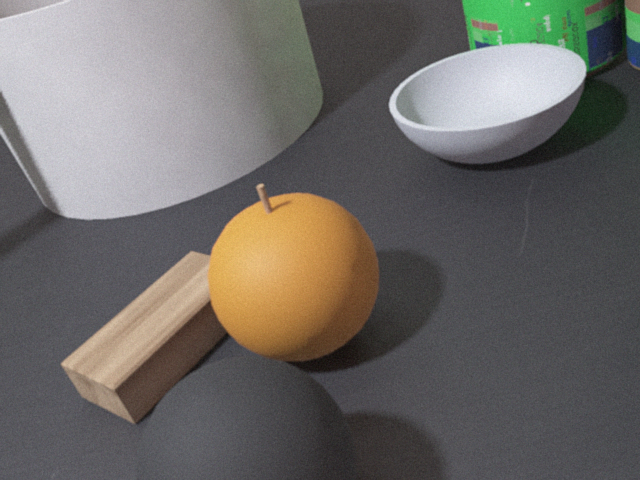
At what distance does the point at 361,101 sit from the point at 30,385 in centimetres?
24.7

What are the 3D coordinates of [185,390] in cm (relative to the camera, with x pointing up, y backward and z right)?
(-3.7, -17.5, -3.3)

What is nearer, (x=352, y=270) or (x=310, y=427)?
(x=310, y=427)

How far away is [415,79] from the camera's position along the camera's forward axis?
0.36 metres

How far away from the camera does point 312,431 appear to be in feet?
0.55

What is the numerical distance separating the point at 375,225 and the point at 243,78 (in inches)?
4.60

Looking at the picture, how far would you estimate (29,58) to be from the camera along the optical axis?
13.49 inches

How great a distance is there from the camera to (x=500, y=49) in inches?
14.27

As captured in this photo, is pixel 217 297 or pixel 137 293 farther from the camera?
pixel 137 293

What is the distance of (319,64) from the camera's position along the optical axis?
0.51 meters

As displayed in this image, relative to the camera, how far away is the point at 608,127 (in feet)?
1.08

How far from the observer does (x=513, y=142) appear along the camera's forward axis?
11.95 inches

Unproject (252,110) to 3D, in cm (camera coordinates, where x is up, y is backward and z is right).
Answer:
(7.0, -38.4, -3.6)

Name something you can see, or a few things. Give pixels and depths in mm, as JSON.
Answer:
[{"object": "bowl", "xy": [489, 100], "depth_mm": 368}]

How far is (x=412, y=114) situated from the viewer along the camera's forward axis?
0.36 m

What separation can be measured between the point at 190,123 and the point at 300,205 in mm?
151

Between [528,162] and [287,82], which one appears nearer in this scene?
[528,162]

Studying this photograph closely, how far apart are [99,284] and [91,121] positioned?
0.08m
